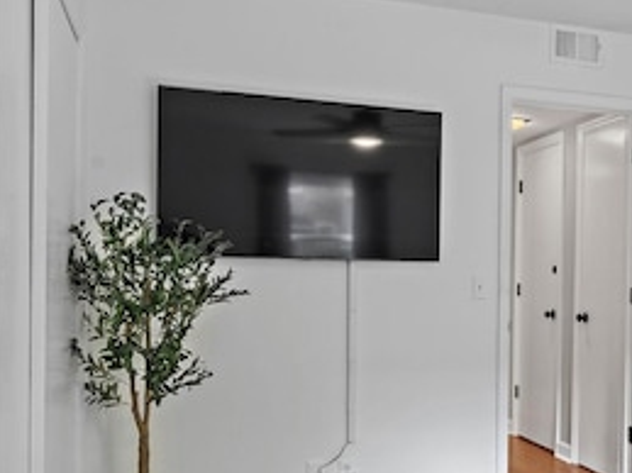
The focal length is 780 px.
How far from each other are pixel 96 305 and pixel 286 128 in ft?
3.70

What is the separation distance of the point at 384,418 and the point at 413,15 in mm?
1934

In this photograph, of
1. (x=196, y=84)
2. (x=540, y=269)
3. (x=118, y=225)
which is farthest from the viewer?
(x=540, y=269)

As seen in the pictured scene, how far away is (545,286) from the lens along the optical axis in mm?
5312

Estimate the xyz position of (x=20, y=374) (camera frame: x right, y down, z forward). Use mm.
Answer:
(-753, 375, 2284)

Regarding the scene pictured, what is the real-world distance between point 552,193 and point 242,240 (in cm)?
253

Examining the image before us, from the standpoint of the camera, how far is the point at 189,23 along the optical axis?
3681 millimetres

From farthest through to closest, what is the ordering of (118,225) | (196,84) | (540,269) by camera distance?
(540,269) > (196,84) > (118,225)

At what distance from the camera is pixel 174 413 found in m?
3.54

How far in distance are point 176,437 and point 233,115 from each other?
1.42m

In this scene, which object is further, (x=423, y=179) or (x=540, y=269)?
(x=540, y=269)

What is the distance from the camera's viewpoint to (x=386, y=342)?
375 cm

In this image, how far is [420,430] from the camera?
374 cm

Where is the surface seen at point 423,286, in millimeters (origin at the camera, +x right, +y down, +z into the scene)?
(530, 246, 3799)

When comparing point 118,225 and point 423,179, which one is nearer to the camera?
point 118,225

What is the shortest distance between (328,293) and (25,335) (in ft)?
5.21

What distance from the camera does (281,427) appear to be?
3.62 m

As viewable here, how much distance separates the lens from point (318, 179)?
12.2 ft

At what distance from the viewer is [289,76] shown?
12.2 ft

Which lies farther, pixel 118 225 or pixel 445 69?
pixel 445 69

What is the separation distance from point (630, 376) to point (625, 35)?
1850 millimetres

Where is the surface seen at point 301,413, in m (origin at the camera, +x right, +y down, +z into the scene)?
(-0.05, 0.81, 3.64)

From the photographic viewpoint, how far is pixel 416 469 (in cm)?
372
